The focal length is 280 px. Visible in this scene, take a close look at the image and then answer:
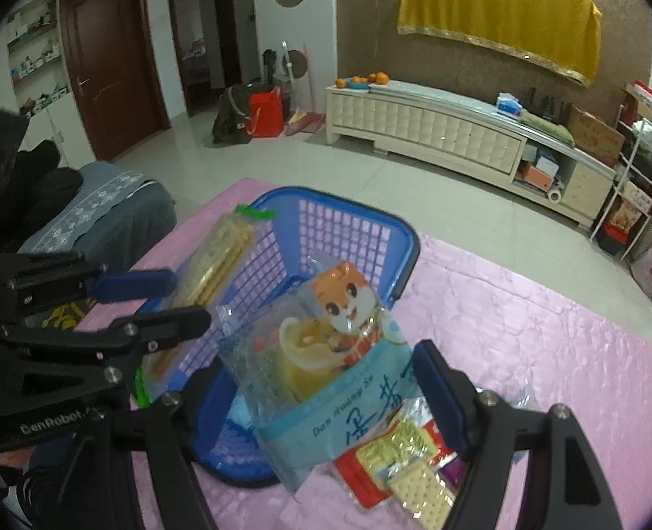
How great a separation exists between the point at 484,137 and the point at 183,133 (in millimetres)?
2347

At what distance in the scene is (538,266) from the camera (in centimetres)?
93.5

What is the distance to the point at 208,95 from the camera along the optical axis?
2.927 metres

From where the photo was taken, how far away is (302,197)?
30.5 centimetres

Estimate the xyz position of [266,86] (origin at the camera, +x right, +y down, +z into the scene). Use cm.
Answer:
(-40.9, -121.3, 159.1)

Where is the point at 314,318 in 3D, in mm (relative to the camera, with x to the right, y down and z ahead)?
(-5, 21, 106)

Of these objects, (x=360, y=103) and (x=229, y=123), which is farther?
(x=229, y=123)

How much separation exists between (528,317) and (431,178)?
3.913 ft

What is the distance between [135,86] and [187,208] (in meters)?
1.848

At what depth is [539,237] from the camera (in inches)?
41.10

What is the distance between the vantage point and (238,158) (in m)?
1.595

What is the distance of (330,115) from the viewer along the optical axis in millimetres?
1508

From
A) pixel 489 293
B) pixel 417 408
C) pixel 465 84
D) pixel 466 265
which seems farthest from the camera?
pixel 465 84

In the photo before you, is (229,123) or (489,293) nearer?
(489,293)

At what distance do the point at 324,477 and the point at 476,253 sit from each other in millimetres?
1023

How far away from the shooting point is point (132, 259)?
0.612 m

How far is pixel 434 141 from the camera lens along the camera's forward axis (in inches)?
51.43

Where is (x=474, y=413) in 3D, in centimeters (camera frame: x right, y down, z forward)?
(4.4, 4.4, 6.5)

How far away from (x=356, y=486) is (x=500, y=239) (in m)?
1.163

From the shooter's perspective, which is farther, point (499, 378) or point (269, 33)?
point (269, 33)

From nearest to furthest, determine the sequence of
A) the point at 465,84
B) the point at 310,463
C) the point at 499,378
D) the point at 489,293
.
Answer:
the point at 310,463 < the point at 499,378 < the point at 489,293 < the point at 465,84

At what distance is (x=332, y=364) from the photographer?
10.1 cm

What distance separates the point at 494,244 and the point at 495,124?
613 millimetres
